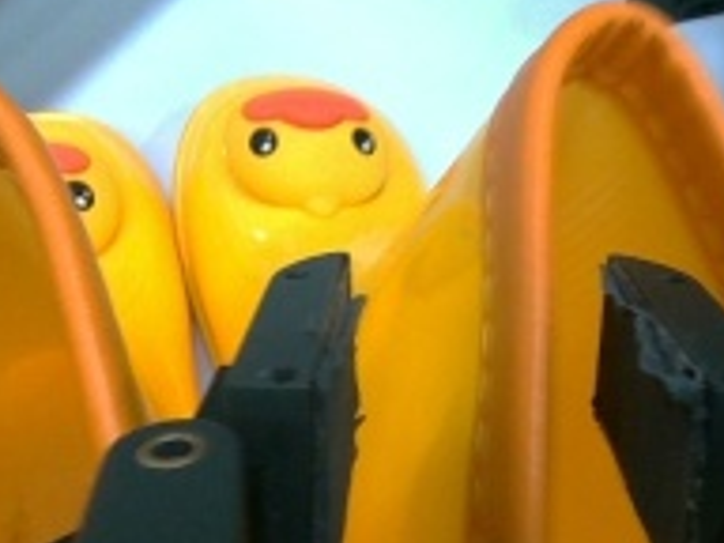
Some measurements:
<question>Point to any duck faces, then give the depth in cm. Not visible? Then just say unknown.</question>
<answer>column 307, row 148, 23.8 cm</answer>
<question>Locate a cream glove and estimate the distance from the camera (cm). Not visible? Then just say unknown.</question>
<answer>unknown</answer>
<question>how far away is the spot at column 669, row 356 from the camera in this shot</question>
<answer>It's 8.8 cm away.</answer>
